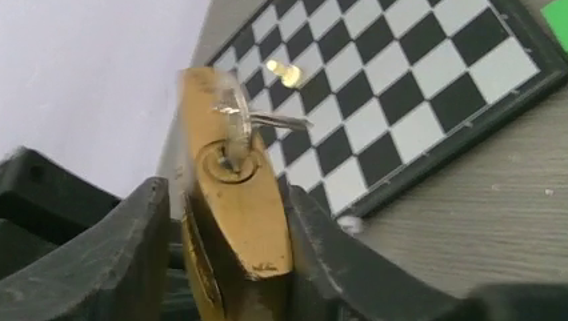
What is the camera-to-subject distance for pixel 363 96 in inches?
18.67

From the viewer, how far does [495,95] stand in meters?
0.384

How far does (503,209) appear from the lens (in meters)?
0.376

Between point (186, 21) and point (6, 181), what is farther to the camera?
point (186, 21)

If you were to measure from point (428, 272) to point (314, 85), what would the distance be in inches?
7.99

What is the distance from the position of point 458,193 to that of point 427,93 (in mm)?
76

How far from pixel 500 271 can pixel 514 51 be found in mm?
141

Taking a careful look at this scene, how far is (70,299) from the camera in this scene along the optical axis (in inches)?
2.94

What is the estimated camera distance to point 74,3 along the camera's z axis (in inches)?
29.43

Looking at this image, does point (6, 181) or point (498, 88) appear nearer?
point (6, 181)

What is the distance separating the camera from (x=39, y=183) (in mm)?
196

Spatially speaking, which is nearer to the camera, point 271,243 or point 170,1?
point 271,243

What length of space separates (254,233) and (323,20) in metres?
0.457

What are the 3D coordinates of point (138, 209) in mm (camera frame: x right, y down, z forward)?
(-31, 10, 120)

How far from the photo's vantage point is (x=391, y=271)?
0.093 meters

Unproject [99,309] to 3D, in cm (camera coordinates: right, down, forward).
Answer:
(-2.5, 2.1, 7.8)

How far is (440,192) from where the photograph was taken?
414 mm
